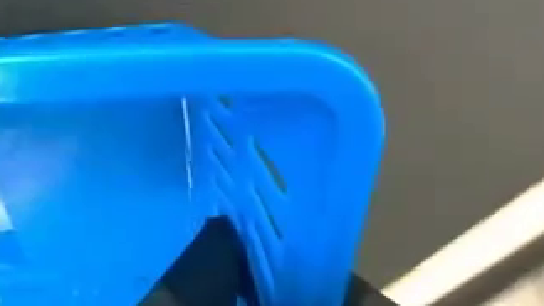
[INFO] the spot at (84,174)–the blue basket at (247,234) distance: 61 millimeters
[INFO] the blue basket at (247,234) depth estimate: 96 millimeters
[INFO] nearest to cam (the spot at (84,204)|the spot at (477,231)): The spot at (84,204)
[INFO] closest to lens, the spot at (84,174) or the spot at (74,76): The spot at (74,76)
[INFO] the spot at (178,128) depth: 139 millimeters
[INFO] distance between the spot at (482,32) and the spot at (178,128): 90 millimeters
